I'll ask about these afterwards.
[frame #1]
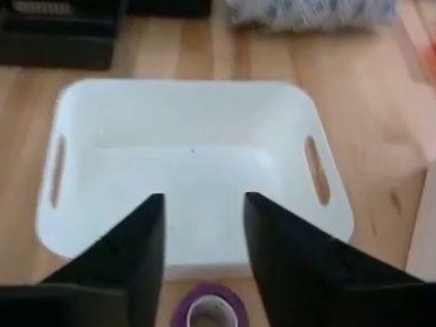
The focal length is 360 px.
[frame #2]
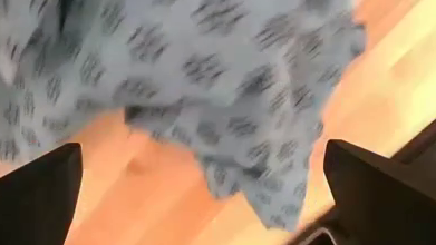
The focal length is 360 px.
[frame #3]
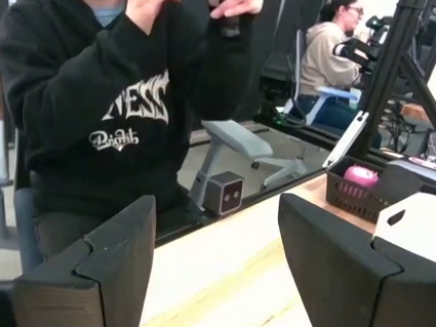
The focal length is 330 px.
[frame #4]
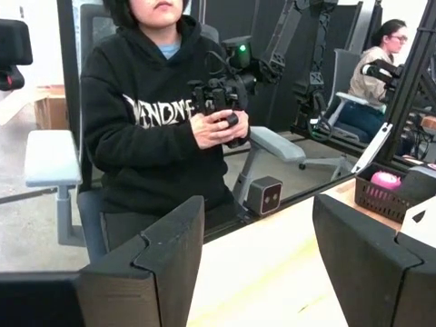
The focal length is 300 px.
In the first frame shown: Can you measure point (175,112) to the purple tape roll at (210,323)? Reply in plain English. Approximately 0.163 metres.
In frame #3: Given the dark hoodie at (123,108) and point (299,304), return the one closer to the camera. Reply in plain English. Point (299,304) sits closer.
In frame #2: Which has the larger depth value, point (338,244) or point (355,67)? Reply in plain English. Point (338,244) is further away.
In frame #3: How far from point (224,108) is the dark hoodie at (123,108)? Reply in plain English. Roughly 0.163 metres.
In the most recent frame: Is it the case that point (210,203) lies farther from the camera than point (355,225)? Yes.
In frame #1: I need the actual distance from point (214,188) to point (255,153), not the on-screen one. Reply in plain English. Looks like 0.056 metres.
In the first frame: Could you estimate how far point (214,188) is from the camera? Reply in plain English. Roughly 0.321 metres from the viewpoint.
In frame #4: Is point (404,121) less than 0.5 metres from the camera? No.
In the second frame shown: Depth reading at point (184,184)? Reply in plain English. About 0.260 metres.
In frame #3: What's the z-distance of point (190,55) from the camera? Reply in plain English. Close to 0.564 metres.
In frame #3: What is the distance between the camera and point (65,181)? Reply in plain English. Roughly 0.533 metres from the viewpoint.
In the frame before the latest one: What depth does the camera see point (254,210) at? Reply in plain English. Estimated at 0.502 metres.
